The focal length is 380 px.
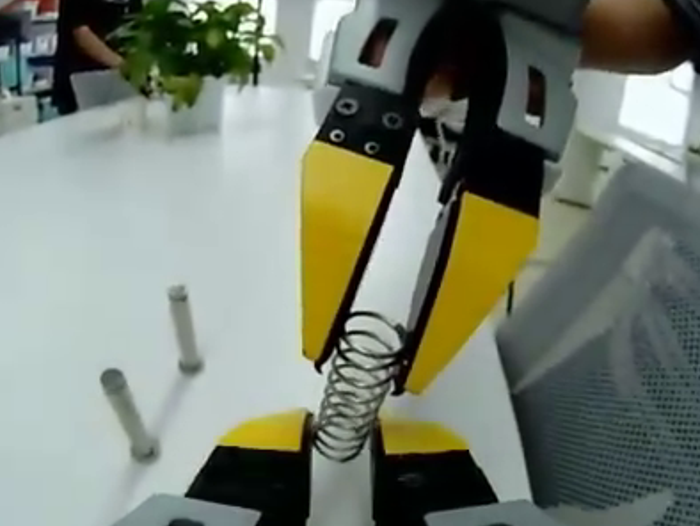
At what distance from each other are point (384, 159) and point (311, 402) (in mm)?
162

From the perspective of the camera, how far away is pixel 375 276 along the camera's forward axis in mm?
329

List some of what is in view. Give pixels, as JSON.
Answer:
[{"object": "spring", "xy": [356, 381]}]

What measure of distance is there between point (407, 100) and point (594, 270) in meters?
0.204

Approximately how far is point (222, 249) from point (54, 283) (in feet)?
0.541

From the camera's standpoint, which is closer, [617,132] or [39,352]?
[39,352]

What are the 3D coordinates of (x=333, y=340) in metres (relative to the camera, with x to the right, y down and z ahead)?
(-0.004, 0.017, 0.081)

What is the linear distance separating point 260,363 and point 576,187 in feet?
11.965

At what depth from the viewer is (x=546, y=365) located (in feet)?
0.787

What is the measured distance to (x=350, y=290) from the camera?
0.266 feet

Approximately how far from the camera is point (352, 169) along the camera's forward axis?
0.271 feet

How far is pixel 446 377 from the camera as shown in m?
0.232

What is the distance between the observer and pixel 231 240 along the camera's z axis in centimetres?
35.6

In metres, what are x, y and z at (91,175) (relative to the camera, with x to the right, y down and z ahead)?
(-0.409, -0.131, 0.482)

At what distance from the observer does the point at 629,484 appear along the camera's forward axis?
0.439 feet

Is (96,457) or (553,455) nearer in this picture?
(96,457)

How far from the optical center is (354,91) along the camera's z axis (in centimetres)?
9.1

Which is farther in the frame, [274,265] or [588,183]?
[588,183]
